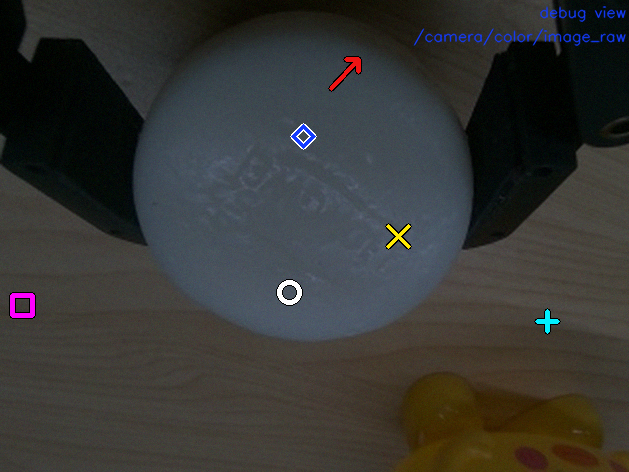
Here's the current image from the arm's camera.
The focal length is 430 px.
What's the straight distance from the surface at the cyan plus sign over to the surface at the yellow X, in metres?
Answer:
0.112
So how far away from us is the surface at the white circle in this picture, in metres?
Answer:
0.081
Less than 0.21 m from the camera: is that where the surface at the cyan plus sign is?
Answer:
yep
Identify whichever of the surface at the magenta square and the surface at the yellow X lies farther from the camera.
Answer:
surface at the magenta square
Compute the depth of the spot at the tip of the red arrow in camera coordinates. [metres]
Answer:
0.066
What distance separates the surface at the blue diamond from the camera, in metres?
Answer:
0.069
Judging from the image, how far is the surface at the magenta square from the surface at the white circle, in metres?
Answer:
0.120
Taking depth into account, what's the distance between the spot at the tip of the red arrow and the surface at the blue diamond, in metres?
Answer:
0.015
